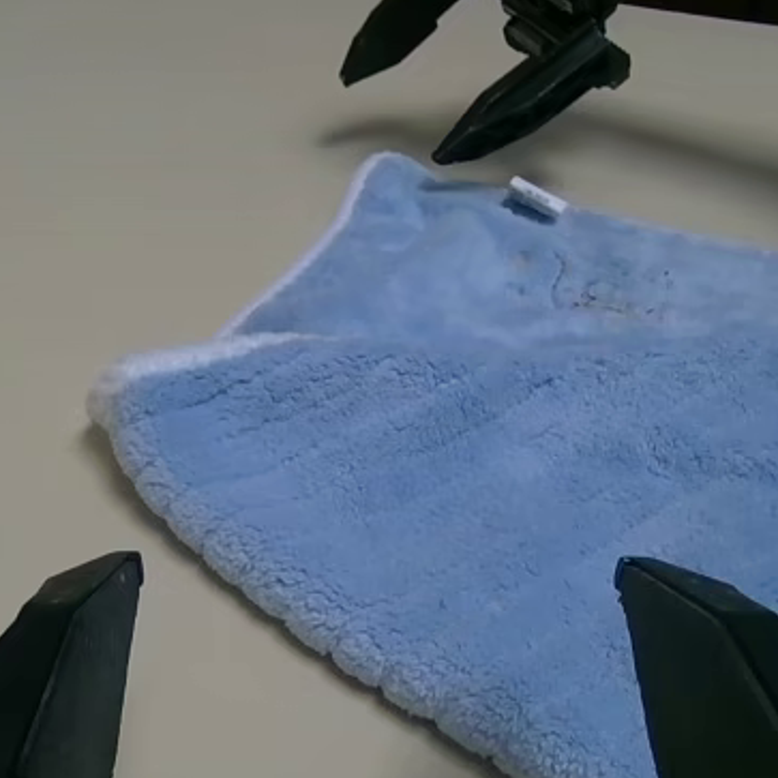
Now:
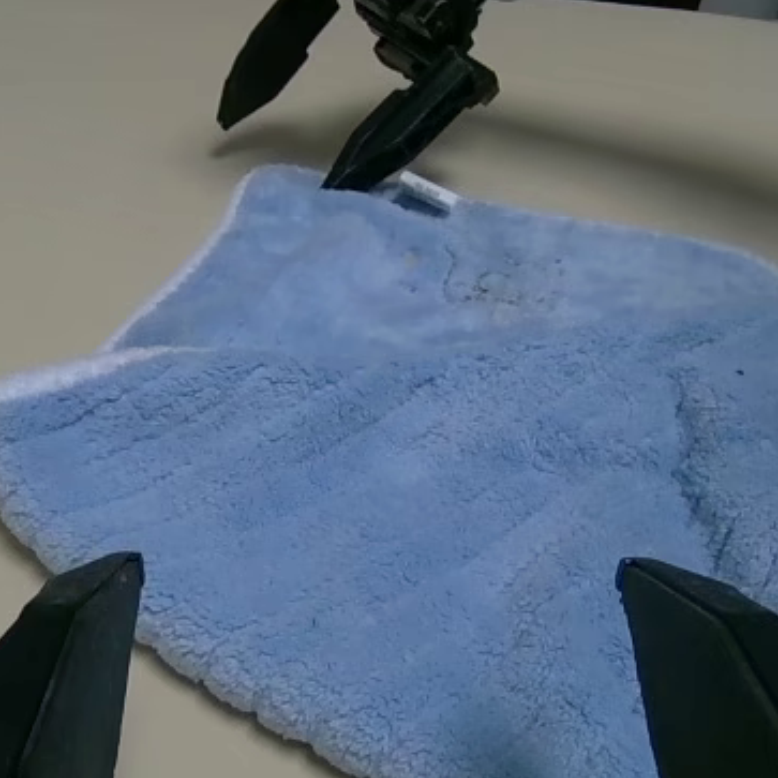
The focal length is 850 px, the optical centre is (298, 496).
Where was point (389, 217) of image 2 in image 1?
[498, 220]
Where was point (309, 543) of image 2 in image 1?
[434, 529]
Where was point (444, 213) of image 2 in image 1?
[551, 220]
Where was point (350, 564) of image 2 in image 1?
[474, 552]
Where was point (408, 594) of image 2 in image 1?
[531, 585]
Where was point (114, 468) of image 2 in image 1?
[245, 446]
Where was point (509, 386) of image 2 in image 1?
[626, 391]
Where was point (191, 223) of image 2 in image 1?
[305, 218]
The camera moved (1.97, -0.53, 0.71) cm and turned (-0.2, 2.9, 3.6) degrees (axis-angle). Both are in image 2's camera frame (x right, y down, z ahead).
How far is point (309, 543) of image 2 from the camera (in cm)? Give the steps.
In image 1: (434, 529)
Lens distortion: small
Without the rotation = (434, 529) rotated by (0.2, -2.9, -3.6) degrees = (392, 519)
Shift in x = 392 - 309 = 83 px
Pixels from centre = 392 - 298 = 94 px
Depth = (focal length · move right - pixels from centre · move ahead) / shift = (850 · 1.97 - 94 · 0.71) / 83 = (1674.5 - 66.74) / 83 = 1607.76 / 83 = 19.4 cm
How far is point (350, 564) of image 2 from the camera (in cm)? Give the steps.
In image 1: (474, 552)
Lens distortion: small
Without the rotation = (474, 552) rotated by (0.2, -2.9, -3.6) degrees = (433, 539)
Shift in x = 433 - 350 = 83 px
Pixels from centre = 433 - 298 = 135 px
Depth = (focal length · move right - pixels from centre · move ahead) / shift = (850 · 1.97 - 135 · 0.71) / 83 = (1674.5 - 95.85) / 83 = 1578.65 / 83 = 19.0 cm
